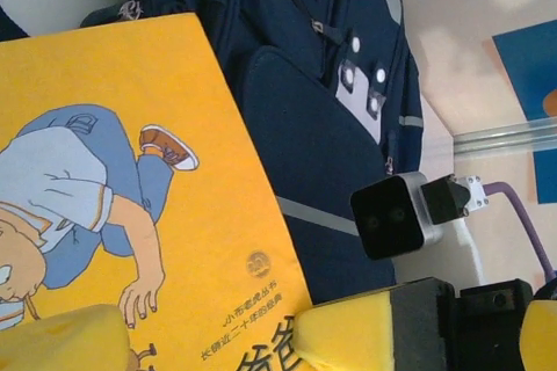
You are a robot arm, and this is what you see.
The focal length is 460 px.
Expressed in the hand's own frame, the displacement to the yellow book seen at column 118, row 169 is 0.07 m left, 0.00 m up and 0.07 m forward.
